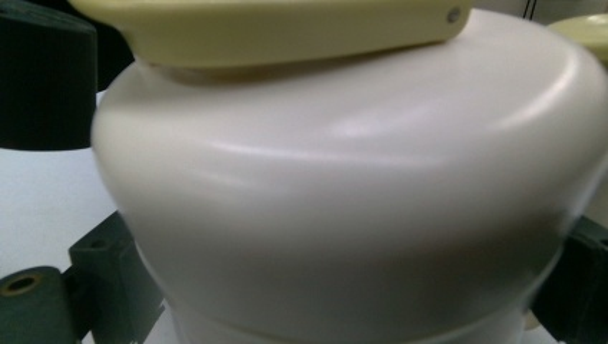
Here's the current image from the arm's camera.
[request] Find which of the spot at pixel x=270, y=177 and the spot at pixel x=65, y=268 lies farther from the camera. Format: JSON
[reply] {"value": "spot at pixel x=65, y=268"}
[request] How far off is the spot at pixel x=65, y=268 from the spot at pixel x=541, y=15? Answer in meters. Round it. Format: JSON
[reply] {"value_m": 1.41}
[request] Can you measure the spot at pixel x=270, y=177 to the spot at pixel x=136, y=293? Answer in meters. Round it. Format: JSON
[reply] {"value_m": 0.05}
[request] The spot at pixel x=541, y=15 or the spot at pixel x=98, y=291, which one's closer? Format: JSON
[reply] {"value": "spot at pixel x=98, y=291"}
